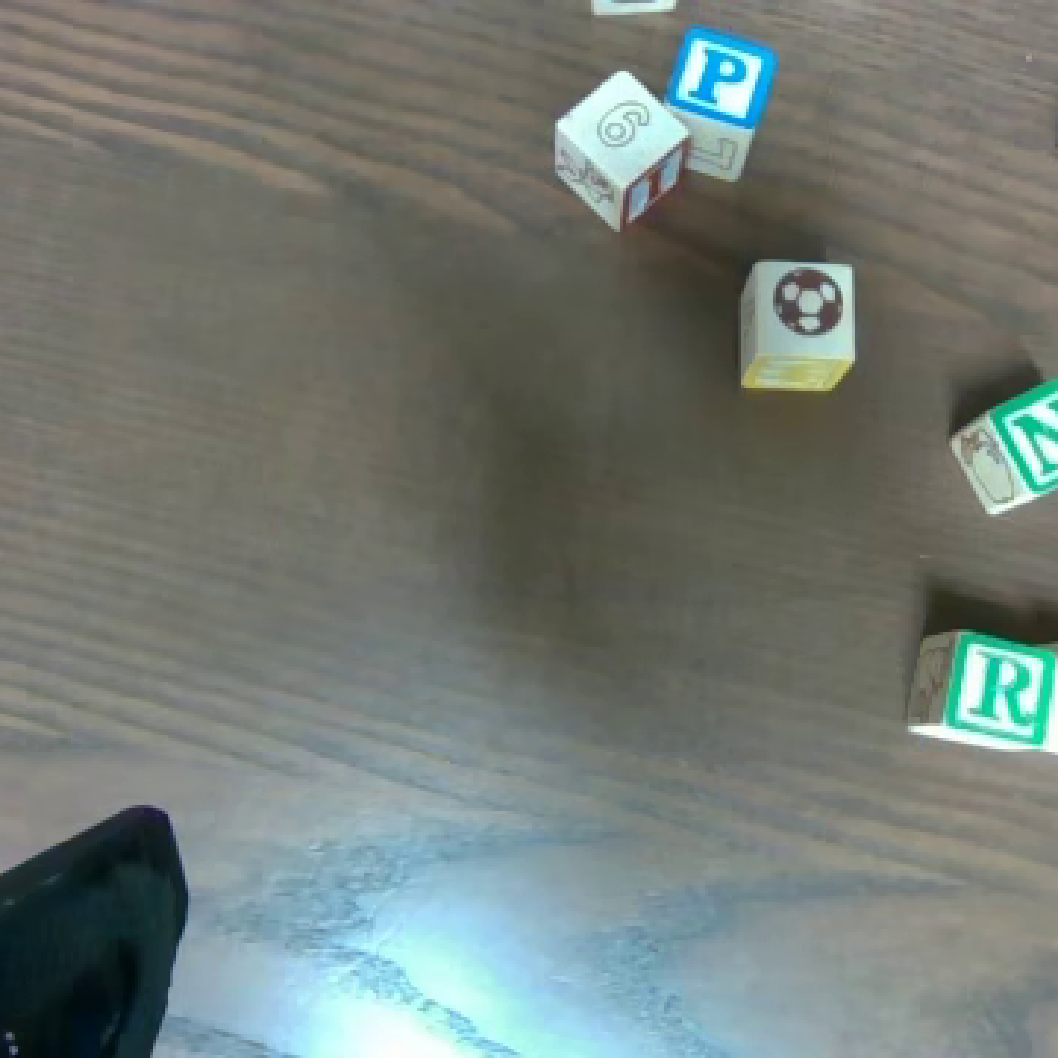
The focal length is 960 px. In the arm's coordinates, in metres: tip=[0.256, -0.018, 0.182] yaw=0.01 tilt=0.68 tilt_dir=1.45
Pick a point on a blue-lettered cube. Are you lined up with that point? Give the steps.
Blue-lettered cube: at (727, 63)
Going straight down, the gripper lands at: (571, 781)
Gap right in the picture ≈ 0.042 m
Gap up in the picture ≈ 0.219 m
Picture right, in the arm's axes = (cos(yaw), sin(yaw)) = (cos(0.01), sin(0.01)) = (1.000, 0.010)
Picture up, in the arm's axes = (-sin(yaw), cos(yaw)) = (-0.010, 1.000)
Move = gap right · picture right + gap up · picture up = 0.042 · (1.000, 0.010) + 0.219 · (-0.010, 1.000) = (0.040, 0.219) m
Goal = tip + move = (0.256, -0.018) + (0.040, 0.219) = (0.296, 0.201) m
Length of the move = √(0.040² + 0.219²) = 0.223 m
Lined up (within 0.02 m)? 0.223 ≥ 0.02, so no
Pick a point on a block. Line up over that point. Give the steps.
Block: at (621, 148)
Going straight down, the gripper lands at: (571, 781)
Gap right in the picture ≈ 0.009 m
Gap up in the picture ≈ 0.187 m
Picture right, in the arm's axes = (cos(yaw), sin(yaw)) = (cos(0.01), sin(0.01)) = (1.000, 0.010)
Picture up, in the arm's axes = (-sin(yaw), cos(yaw)) = (-0.010, 1.000)
Move = gap right · picture right + gap up · picture up = 0.009 · (1.000, 0.010) + 0.187 · (-0.010, 1.000) = (0.007, 0.187) m
Goal = tip + move = (0.256, -0.018) + (0.007, 0.187) = (0.263, 0.169) m
Length of the move = √(0.007² + 0.187²) = 0.187 m
Already lined up (within 0.02 m)? 0.187 ≥ 0.02, so no
